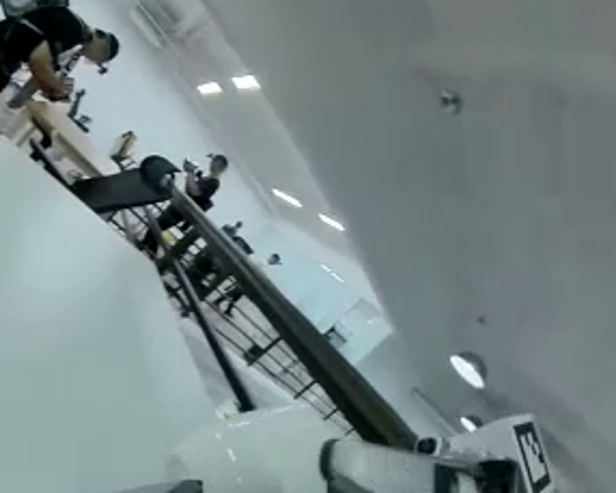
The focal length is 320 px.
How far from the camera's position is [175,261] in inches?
49.34

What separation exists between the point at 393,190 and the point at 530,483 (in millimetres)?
3881

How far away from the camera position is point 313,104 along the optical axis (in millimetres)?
3037

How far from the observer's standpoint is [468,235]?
145.92 inches

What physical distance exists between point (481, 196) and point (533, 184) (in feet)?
1.877

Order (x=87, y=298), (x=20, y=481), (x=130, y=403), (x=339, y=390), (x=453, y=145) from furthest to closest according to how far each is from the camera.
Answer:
(x=453, y=145) → (x=339, y=390) → (x=87, y=298) → (x=130, y=403) → (x=20, y=481)

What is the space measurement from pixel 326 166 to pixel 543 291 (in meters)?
2.770

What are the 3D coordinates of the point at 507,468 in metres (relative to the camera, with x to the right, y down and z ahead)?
(0.135, 0.134, 0.165)

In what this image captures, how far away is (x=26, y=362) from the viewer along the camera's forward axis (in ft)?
0.788

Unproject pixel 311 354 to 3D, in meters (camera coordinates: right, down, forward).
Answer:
(0.010, 0.223, 0.655)

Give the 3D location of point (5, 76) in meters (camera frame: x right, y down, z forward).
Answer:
(-1.616, -1.077, 1.356)

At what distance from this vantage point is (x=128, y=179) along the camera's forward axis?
1.605 metres

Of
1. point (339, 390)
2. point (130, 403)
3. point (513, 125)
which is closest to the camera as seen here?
point (130, 403)

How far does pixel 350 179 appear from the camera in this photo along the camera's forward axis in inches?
144.05

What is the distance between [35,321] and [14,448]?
0.188 meters

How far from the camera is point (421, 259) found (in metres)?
4.336

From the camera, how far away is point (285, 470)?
0.433ft

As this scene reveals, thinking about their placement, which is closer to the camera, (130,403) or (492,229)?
(130,403)

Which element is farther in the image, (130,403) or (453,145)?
(453,145)

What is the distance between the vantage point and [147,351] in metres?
0.494

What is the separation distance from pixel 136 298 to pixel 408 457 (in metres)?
0.664

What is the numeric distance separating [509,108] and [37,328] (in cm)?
327.3

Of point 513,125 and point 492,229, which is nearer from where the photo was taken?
point 513,125
